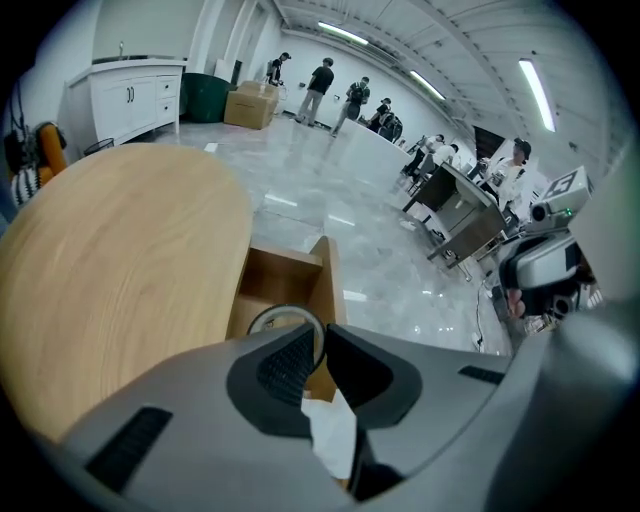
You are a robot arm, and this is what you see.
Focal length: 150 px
farther from camera: the drawer at (280, 274) or the spot at (446, 278)?
the spot at (446, 278)
The spot at (190, 204) is how far from the camera in meters?
0.12 m
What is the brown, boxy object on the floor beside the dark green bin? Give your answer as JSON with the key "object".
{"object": "cardboard box"}
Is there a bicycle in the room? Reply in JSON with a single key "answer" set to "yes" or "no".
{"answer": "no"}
How far would I have to move to get from the spot at (446, 278) to the drawer at (280, 274) in a straight line in meters?
1.59 m
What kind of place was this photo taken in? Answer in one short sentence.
It is a large indoor workspace with white walls and a shiny grey floor.
What's the z-distance of the spot at (227, 131) from the camera in meters?
1.36 m
